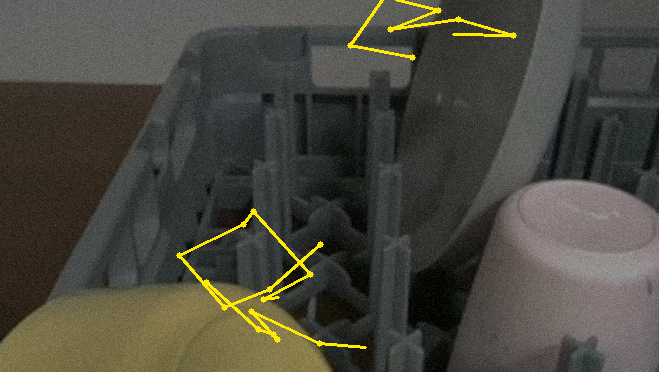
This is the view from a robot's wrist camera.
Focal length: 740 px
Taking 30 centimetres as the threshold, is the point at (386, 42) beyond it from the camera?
yes
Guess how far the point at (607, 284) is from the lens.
about 24.3 centimetres
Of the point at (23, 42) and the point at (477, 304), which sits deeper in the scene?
the point at (23, 42)
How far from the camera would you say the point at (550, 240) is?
about 25.1 centimetres
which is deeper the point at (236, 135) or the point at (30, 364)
the point at (236, 135)
